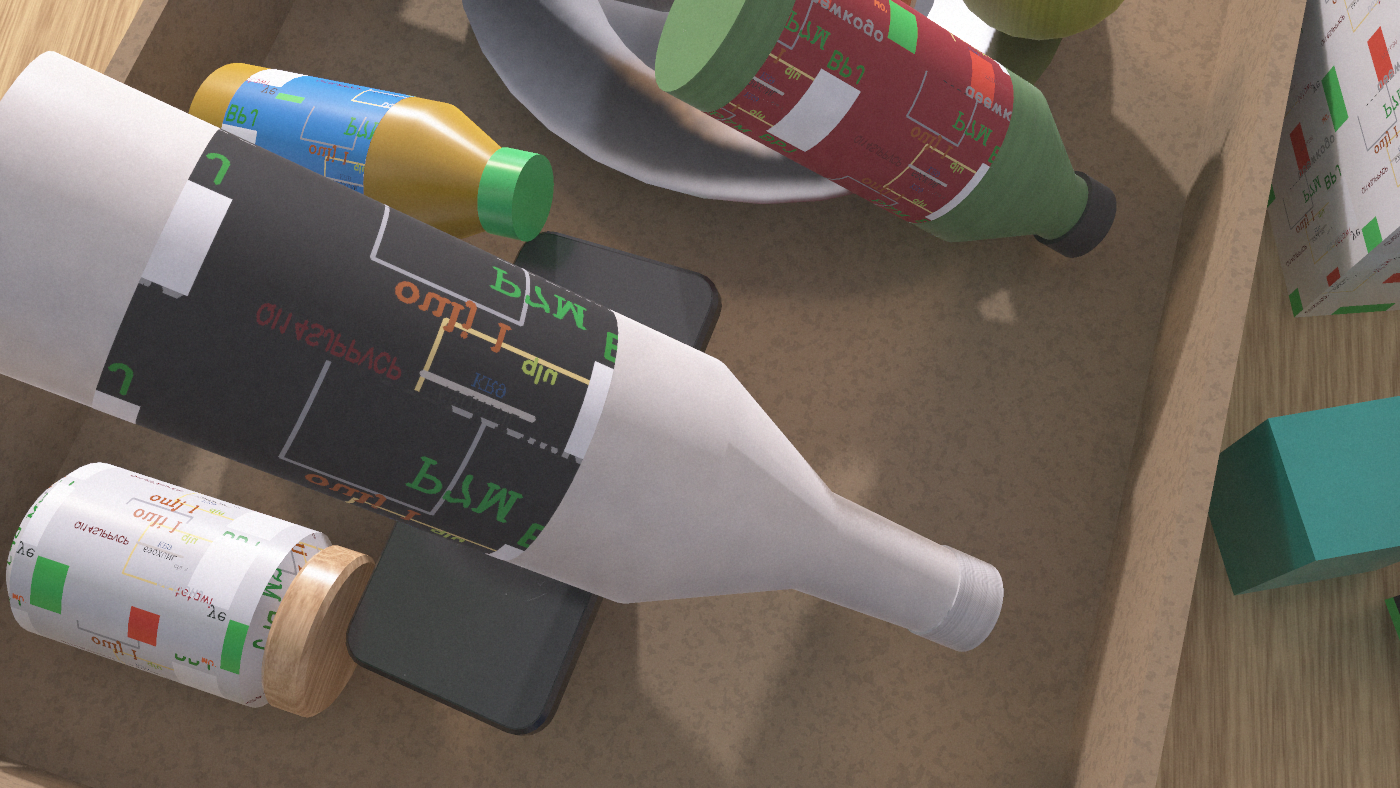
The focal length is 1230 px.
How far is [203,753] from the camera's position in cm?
43.2

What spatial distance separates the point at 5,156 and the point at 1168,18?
447 millimetres

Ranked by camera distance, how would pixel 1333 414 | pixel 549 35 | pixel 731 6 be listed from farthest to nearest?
pixel 549 35
pixel 1333 414
pixel 731 6

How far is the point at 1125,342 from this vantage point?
18.73 inches

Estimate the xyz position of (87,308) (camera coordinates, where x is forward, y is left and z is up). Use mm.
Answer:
(272, 135, 19)

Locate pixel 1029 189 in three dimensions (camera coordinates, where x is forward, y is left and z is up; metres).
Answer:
(0.423, -0.113, 0.070)

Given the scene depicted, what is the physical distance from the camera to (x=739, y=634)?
0.442 metres

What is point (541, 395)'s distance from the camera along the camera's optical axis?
1.006 ft

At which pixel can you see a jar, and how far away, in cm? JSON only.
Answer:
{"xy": [188, 588], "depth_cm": 38.9}

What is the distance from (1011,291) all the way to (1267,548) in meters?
0.134

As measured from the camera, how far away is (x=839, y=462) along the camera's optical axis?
18.19 inches

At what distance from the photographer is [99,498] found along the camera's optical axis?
404 millimetres

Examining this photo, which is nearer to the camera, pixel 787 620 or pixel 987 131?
pixel 987 131

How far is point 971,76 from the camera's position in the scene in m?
0.406

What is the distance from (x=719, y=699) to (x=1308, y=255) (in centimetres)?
27.6

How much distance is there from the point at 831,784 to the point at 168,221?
0.282 meters

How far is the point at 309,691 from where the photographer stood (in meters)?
0.397

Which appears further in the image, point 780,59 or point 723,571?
point 780,59
